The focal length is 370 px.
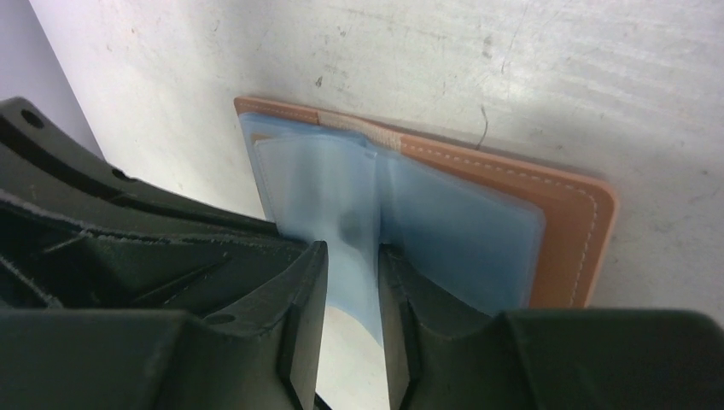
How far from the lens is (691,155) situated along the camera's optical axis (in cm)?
7.1

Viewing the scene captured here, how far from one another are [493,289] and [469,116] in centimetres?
5.3

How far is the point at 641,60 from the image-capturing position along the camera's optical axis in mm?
70

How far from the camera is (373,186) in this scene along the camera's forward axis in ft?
0.433

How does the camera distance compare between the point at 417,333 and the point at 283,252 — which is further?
the point at 283,252

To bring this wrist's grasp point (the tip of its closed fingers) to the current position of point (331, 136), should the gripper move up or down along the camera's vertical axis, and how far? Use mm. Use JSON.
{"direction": "up", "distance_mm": 43}

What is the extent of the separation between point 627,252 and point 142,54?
0.945ft

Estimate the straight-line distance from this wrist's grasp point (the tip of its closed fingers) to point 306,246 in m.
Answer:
0.026

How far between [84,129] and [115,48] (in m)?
0.340

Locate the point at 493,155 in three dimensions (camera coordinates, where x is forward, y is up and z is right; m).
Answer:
(0.100, 0.013, 0.036)

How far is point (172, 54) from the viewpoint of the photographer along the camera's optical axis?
215mm

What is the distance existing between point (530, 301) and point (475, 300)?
0.017 meters

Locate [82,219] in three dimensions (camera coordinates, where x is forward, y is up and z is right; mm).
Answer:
(113, -5, -85)

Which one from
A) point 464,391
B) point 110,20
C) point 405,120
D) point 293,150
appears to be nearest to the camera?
point 464,391

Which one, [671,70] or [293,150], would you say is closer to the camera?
[671,70]

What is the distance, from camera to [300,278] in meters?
0.102

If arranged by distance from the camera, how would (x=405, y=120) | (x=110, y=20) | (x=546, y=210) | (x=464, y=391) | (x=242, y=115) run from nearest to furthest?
(x=464, y=391), (x=546, y=210), (x=405, y=120), (x=242, y=115), (x=110, y=20)

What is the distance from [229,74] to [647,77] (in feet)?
0.548

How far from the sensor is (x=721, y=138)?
0.067 metres

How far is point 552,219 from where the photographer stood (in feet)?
0.310

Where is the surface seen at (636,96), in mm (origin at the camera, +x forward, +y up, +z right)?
(73, 22, 55)

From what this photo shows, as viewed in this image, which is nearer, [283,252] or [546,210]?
[546,210]

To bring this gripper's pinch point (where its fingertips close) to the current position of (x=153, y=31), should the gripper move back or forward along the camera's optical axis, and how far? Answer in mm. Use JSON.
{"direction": "forward", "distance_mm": 70}

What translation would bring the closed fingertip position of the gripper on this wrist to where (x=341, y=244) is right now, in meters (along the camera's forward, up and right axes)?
(0.007, 0.001, -0.004)

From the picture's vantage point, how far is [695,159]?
0.234 ft

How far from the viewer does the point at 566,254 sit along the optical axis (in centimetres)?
9.6

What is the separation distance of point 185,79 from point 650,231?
230 millimetres
